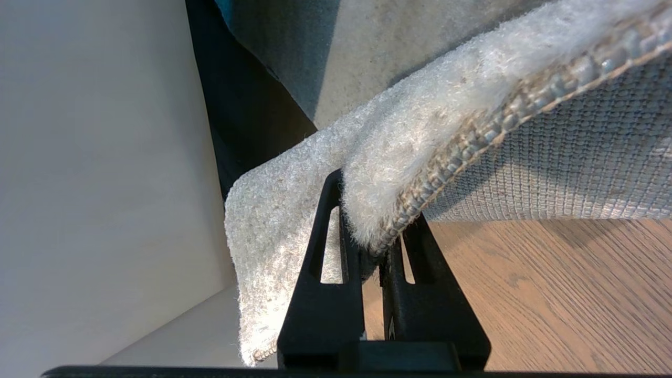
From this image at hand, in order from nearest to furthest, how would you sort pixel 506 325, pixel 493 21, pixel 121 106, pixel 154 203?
1. pixel 493 21
2. pixel 121 106
3. pixel 506 325
4. pixel 154 203

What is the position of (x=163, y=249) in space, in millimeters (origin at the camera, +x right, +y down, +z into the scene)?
(-214, 71, 416)

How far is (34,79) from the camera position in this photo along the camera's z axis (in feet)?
0.595

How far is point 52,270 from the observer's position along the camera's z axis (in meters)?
0.320

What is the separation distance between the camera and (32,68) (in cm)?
17.6

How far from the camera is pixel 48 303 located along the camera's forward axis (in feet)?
1.182

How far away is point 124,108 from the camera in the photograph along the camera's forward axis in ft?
0.747

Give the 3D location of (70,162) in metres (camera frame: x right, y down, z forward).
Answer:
(-0.187, -0.021, 0.236)

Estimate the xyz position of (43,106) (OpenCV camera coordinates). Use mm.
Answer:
(-170, -50, 195)

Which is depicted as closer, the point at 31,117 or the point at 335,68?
the point at 31,117

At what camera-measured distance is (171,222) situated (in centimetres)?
37.8

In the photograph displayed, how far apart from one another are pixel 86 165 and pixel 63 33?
0.105 m

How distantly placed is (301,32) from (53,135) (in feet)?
0.764

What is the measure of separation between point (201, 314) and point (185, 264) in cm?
23.4

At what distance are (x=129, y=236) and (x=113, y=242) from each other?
16 millimetres

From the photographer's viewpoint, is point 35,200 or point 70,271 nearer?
point 35,200

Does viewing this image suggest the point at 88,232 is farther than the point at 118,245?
No

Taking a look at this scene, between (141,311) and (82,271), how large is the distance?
21.3 cm

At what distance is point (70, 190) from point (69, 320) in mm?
258

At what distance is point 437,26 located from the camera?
0.217 meters

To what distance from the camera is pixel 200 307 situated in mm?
677

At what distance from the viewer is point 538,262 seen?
232 mm

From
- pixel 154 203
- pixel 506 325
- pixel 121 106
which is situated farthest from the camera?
pixel 154 203
